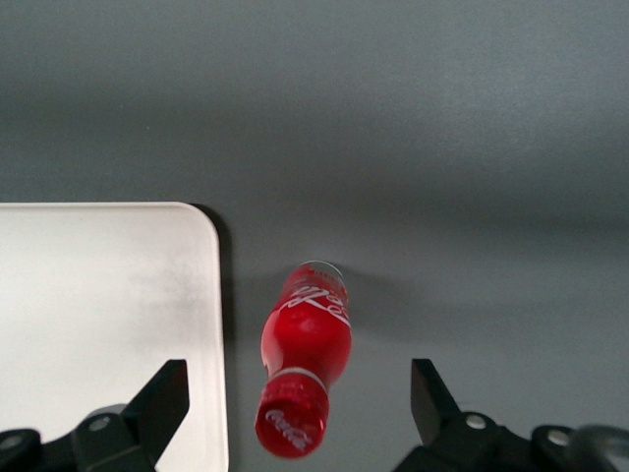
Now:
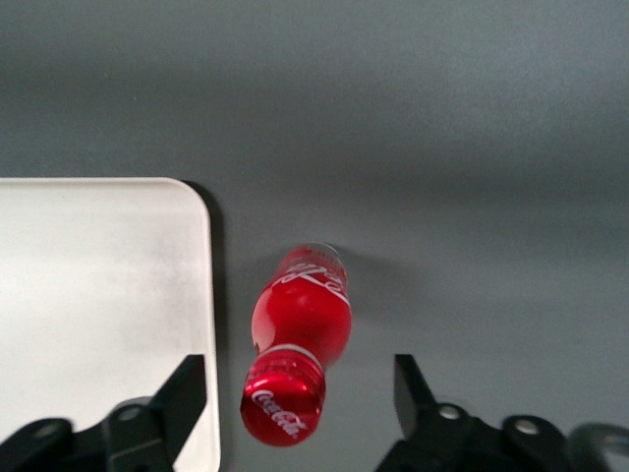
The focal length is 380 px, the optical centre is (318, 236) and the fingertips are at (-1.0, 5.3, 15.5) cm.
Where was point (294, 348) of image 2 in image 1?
[301, 371]
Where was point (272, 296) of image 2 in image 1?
[279, 320]
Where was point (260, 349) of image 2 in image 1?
[270, 371]
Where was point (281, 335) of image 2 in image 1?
[289, 359]
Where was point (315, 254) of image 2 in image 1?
[318, 274]
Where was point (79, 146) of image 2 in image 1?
[96, 171]
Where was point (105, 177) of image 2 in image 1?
[120, 201]
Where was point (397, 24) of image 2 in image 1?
[393, 58]
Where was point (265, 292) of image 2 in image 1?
[273, 314]
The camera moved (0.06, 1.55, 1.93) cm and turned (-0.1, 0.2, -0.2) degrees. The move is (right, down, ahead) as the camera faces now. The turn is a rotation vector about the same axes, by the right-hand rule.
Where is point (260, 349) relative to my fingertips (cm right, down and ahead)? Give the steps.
Same point in image 1: (270, 371)
Lens distortion: small
With the camera's turn undone = (270, 371) rotated by (0.1, -0.2, 0.2) degrees = (268, 370)
Disparity in y = 370 - 349 = 21 px
Pixels from centre = 370 - 236 = 134 px
Depth = (focal length * move down - pixels from centre * move ahead) / disparity = (380 * 1.55 - 134 * 1.93) / 21 = (589 - 258.62) / 21 = 330.38 / 21 = 15.7 cm
Right of the camera = (x - centre x) * depth / focal length = (260 - 318) * 15.7 / 380 = -2.4 cm
Down from the camera = (y - centre y) * depth / focal length = (349 - 236) * 15.7 / 380 = 4.7 cm
Offset = (right, down, depth) - fingertips = (-2.4, 4.7, 15.7) - (-1.0, 5.3, 15.5) = (-1.4, -0.6, 0.2) cm
Would the fingertips close on that exact spot? yes
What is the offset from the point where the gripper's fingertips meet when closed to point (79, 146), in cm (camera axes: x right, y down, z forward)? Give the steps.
Same point in image 1: (96, 171)
Lens distortion: small, but the point shifts too little to triangulate reliably
Estimated depth: about 28.7 cm
Right of the camera: about -18.3 cm
Down from the camera: about -6.9 cm
Offset = (right, down, depth) - fingertips = (-18.3, -6.9, 28.7) - (-1.0, 5.3, 15.5) = (-17.3, -12.2, 13.2) cm
Would the fingertips close on that exact spot? no
